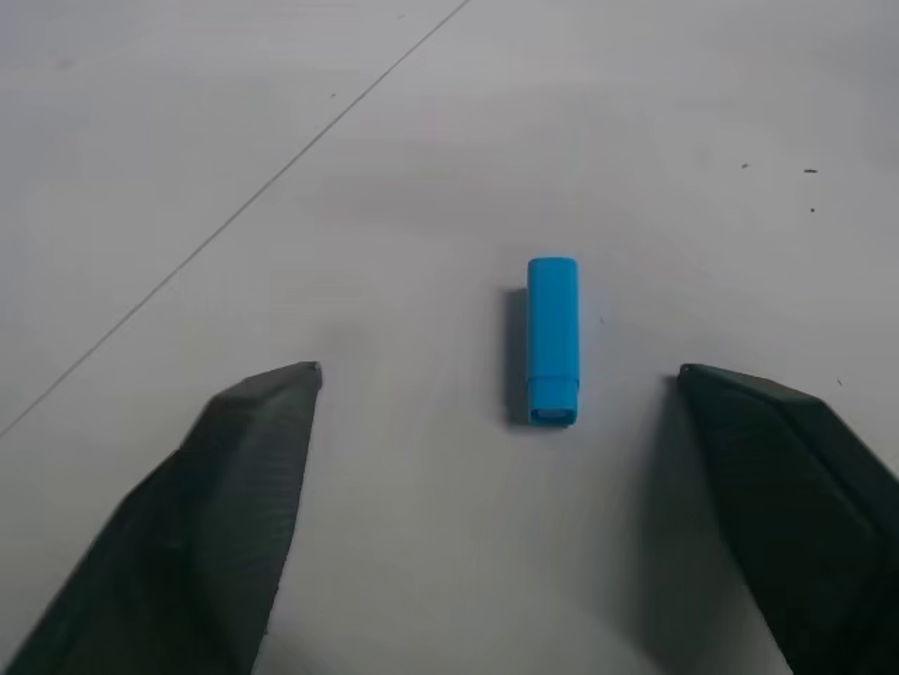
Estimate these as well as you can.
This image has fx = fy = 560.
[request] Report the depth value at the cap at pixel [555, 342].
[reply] 10.3 cm.
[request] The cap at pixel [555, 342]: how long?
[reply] 3.3 cm.
